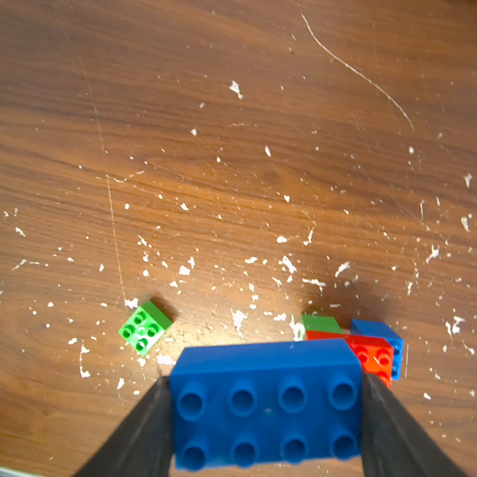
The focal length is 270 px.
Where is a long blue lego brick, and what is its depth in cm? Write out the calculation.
Position in the image: (266, 401)
Edges: (174, 410), (359, 399)
Span in the image = sqrt((359 - 174)^2 + (410 - 399)^2) = 185 px
True span ≈ 5.8 cm
Depth = focal length * true span / span in the image = 270 * 5.8 / 185 = 8.5 cm
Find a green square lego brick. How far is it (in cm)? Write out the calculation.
Position in the image: (147, 325)
Edges: (131, 316), (158, 339)
Span in the image = sqrt((158 - 131)^2 + (339 - 316)^2) = 35 px
True span ≈ 3.1 cm
Depth = focal length * true span / span in the image = 270 * 3.1 / 35 = 23.9 cm
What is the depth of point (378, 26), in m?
0.240
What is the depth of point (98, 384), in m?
0.267
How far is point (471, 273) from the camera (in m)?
0.245
